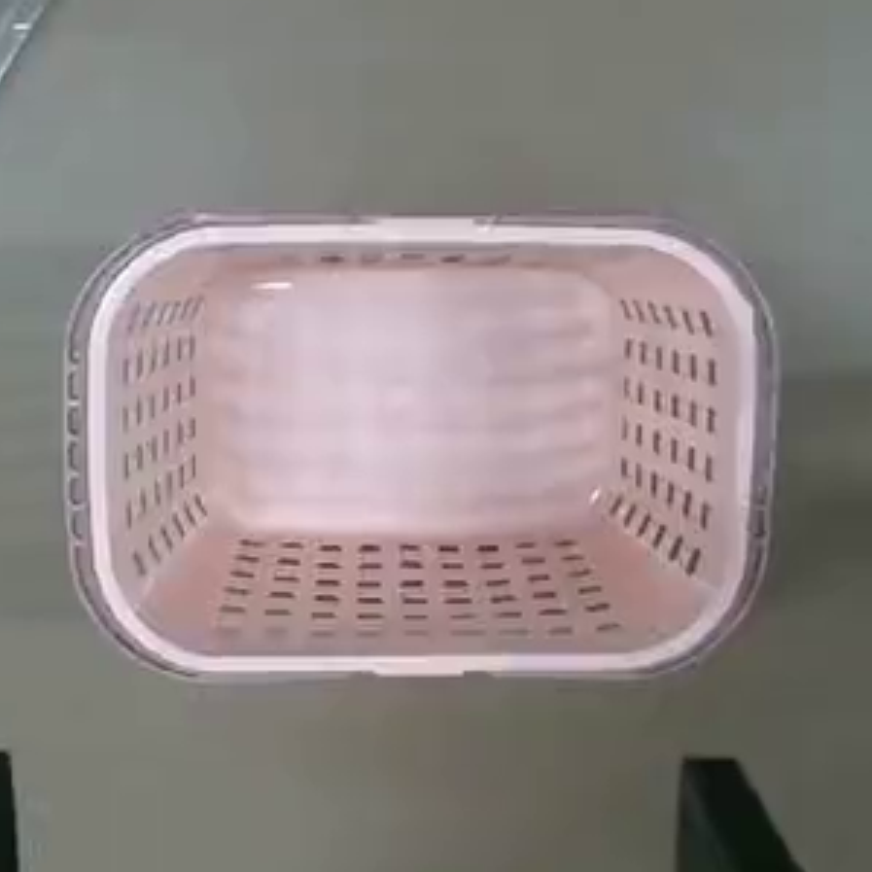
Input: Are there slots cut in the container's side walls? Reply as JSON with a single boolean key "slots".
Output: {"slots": true}
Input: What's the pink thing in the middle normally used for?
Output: holding or storing small items
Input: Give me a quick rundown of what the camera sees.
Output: A pale pink plastic basket with slotted walls sits on a plain grey-green surface, seen from above, and it's empty. Dark gripper parts show at the bottom left and bottom right edges, and a bit of something shiny pokes in at the top left corner.
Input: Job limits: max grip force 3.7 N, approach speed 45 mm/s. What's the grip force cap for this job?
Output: 3.7 N
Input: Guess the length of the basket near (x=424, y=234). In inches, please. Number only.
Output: 11.7
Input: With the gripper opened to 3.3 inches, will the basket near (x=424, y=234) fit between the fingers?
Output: No
